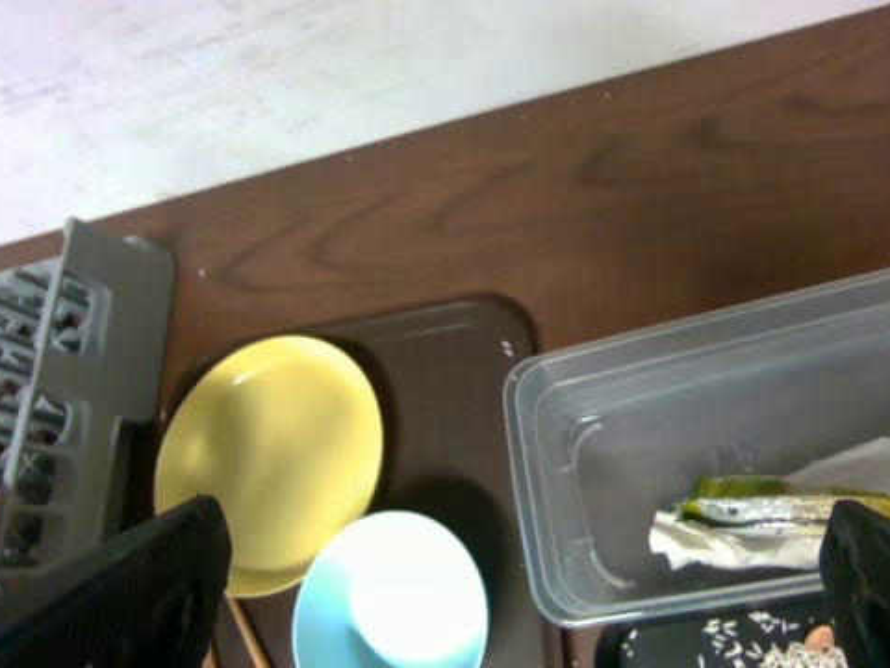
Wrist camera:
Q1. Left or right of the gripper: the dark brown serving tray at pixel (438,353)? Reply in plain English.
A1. That's left.

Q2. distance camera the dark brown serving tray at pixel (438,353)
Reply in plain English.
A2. 45 cm or so.

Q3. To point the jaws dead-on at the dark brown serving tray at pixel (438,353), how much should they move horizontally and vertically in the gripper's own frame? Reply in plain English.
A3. You'd move 6 cm to the left and 13 cm down.

